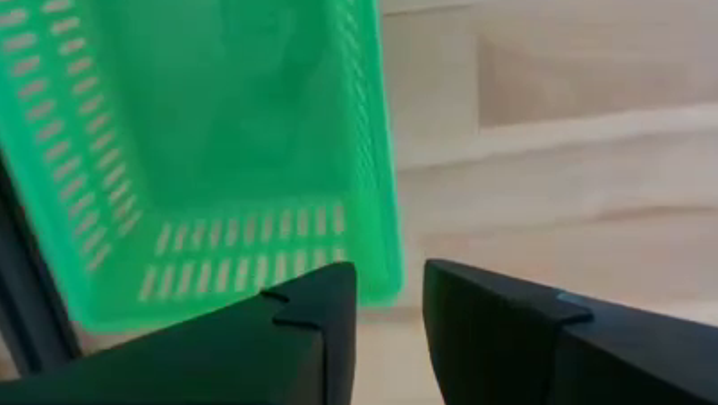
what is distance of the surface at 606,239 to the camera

25.4 cm

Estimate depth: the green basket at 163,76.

21.3 cm

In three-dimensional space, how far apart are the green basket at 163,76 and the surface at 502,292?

17.3 cm

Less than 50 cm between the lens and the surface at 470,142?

yes

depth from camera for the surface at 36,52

17.6 cm

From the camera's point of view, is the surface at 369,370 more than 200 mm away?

yes

